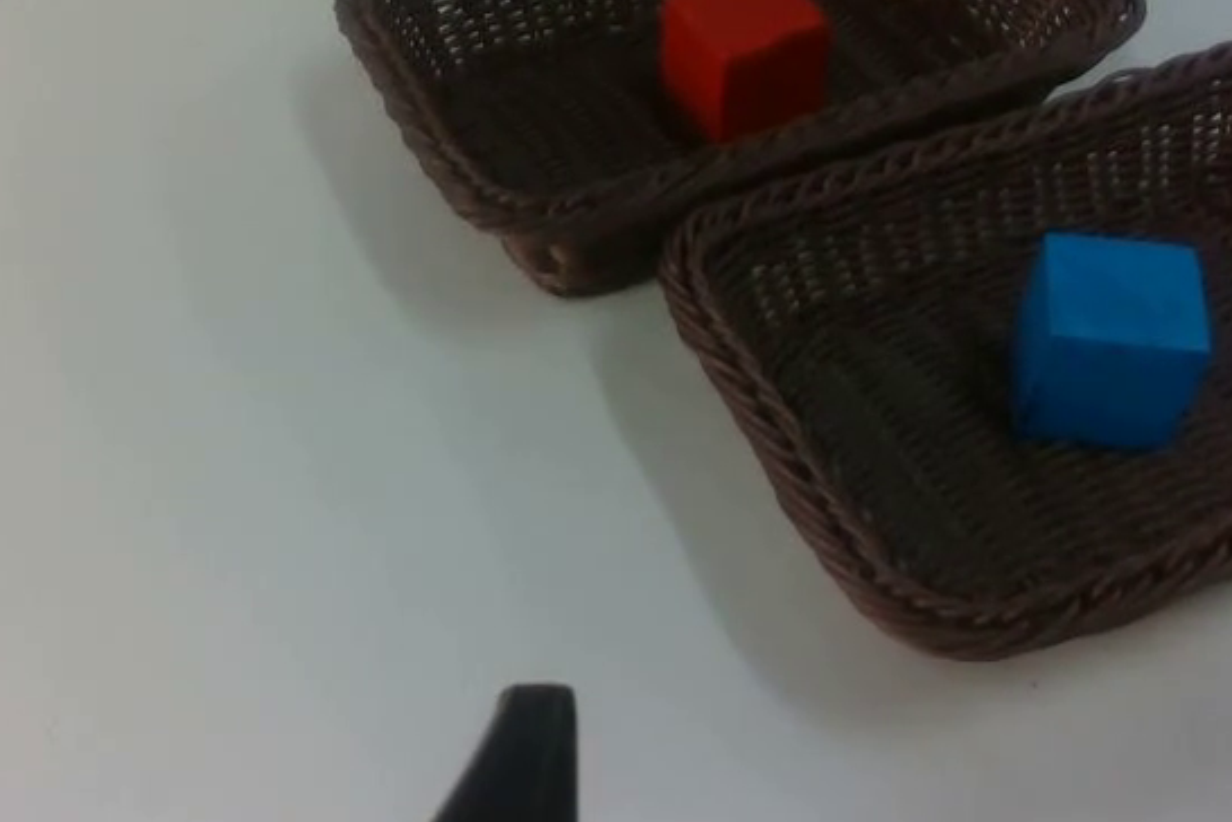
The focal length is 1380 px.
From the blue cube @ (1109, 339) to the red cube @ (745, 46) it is 7.3 in.
